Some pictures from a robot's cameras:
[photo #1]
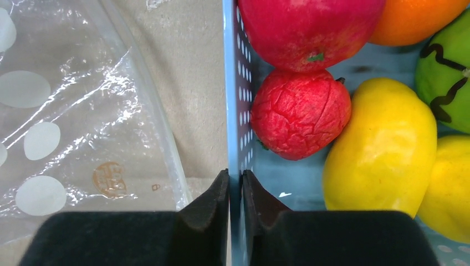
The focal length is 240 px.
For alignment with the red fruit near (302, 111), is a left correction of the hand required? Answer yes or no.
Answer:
No.
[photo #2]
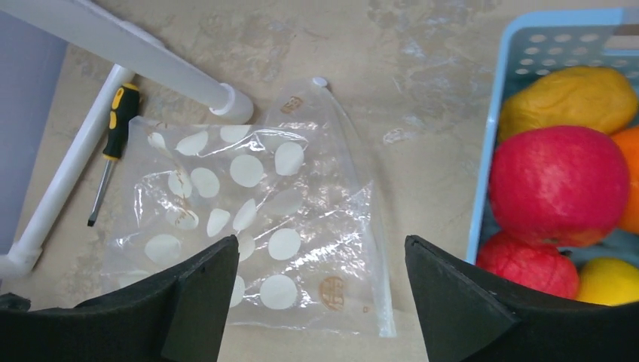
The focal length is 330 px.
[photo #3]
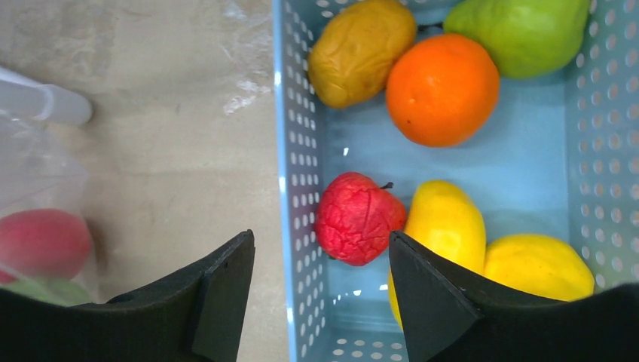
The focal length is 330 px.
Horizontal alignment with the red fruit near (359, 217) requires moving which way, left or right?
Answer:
Right.
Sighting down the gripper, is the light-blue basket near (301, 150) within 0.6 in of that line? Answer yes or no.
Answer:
No.
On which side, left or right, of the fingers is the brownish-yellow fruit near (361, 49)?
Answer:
Right.
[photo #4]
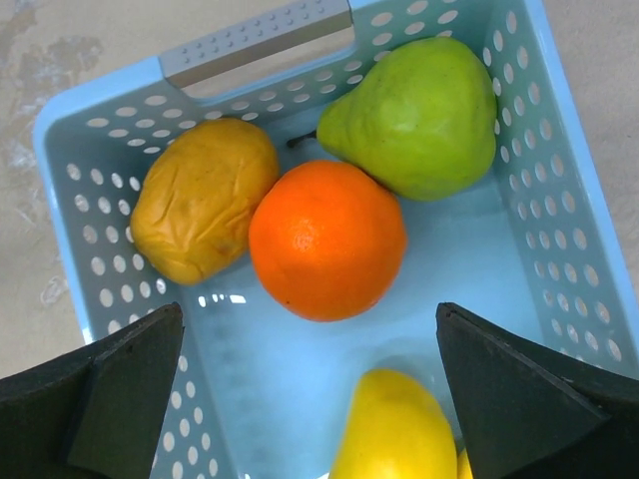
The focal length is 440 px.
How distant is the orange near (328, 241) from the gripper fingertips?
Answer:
1.7 in.
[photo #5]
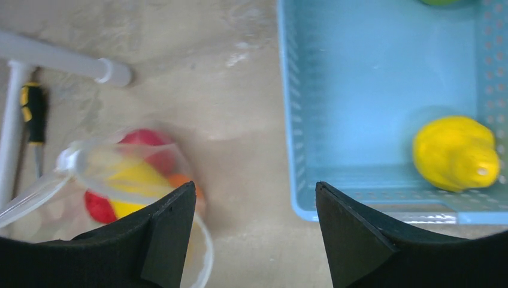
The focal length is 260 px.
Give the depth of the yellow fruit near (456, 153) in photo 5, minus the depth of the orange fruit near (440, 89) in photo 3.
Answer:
1.3 in.
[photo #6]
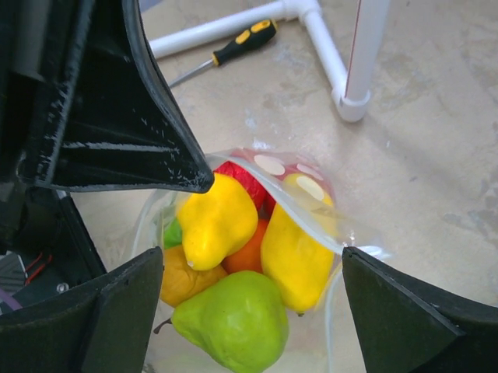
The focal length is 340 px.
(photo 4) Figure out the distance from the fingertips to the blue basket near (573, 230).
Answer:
4.3 in.
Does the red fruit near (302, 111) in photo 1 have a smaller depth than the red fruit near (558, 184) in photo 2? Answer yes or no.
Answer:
Yes.
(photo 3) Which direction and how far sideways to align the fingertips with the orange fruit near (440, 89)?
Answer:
2.9 in to the right.
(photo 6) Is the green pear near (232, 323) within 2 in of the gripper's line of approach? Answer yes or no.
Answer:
No.
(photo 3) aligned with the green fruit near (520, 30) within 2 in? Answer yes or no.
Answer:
No.
